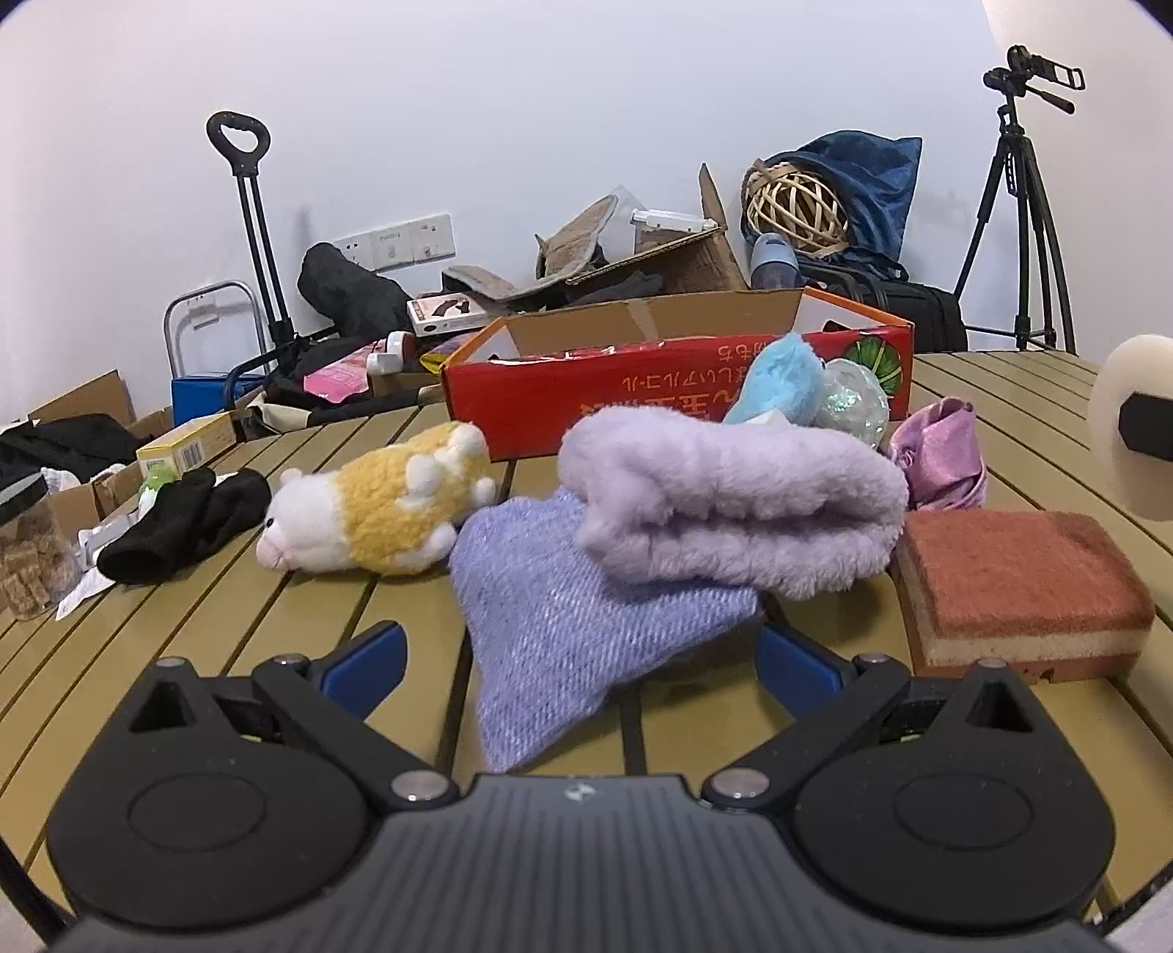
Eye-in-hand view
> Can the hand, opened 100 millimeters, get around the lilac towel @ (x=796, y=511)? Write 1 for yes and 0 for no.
1
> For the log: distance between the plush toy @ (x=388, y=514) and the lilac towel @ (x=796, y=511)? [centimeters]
17.3 centimeters
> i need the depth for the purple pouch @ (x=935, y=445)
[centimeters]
19.2 centimeters
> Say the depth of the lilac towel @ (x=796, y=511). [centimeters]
13.6 centimeters
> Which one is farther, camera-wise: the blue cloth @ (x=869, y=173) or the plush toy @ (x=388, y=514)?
the blue cloth
